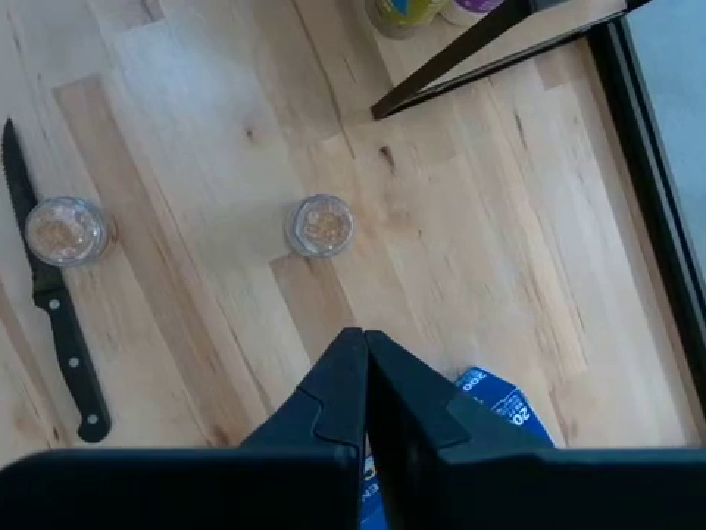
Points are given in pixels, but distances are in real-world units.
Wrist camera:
The direct distance between the spot at pixel (702,164) and the spot at pixel (580,37) works out to 139 centimetres.
Along the camera's viewing axis, the spot at pixel (702,164) is 150 centimetres out.
From where the picture was taken, the spot at pixel (321,75) is about 34 centimetres away.
The spot at pixel (137,252) has a depth from the camera of 31 centimetres.
Looking through the camera, the spot at pixel (502,423) is about 7 centimetres away.
